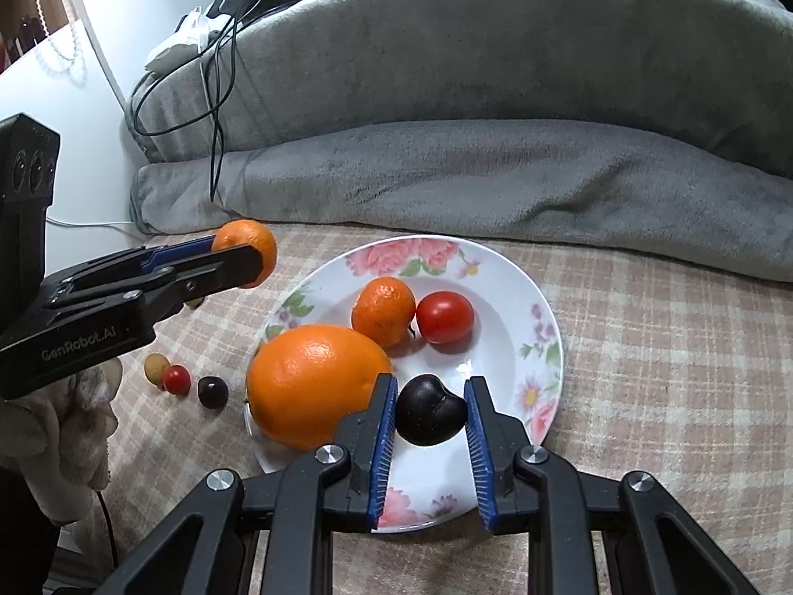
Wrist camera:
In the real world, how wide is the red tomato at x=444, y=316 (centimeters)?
3.3 cm wide.
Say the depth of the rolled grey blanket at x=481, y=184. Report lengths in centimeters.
25.8 cm.
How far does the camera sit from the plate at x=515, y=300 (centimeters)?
Its depth is about 19.7 cm.
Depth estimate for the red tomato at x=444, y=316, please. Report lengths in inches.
Looks like 7.8 in.
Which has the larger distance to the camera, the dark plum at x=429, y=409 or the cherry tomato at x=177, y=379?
The cherry tomato lies farther out.
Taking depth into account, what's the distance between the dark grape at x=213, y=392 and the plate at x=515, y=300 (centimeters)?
Best guess: 21.2 cm.
